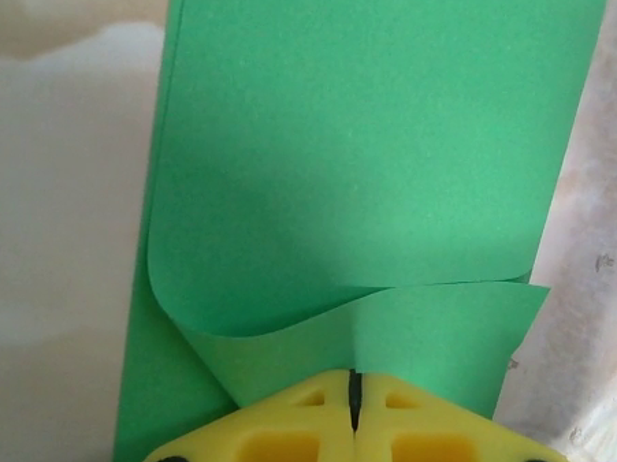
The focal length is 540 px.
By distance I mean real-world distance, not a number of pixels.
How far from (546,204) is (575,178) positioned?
0.014 metres

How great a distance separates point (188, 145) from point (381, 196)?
0.116 feet

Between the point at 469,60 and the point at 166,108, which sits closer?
the point at 166,108

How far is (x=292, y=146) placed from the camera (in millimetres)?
74

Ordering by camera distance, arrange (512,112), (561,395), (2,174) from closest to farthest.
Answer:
(2,174) → (512,112) → (561,395)

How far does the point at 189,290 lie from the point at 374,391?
33 mm

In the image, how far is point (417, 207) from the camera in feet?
0.310

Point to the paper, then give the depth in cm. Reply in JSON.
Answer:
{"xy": [386, 118], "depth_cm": 8.4}

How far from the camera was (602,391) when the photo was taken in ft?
0.649

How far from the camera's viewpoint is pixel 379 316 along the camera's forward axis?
0.096 m

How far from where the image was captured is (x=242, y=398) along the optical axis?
3.18 inches

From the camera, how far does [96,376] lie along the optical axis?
0.218 ft

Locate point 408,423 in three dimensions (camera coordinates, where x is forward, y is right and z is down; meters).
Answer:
(0.073, 0.014, 0.026)

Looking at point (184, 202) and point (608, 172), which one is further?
point (608, 172)

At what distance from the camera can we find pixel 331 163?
0.260 feet

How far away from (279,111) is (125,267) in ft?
0.090

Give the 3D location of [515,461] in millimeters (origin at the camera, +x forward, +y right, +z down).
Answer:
(63, 25, 27)

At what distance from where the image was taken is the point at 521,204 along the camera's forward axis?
0.117 m
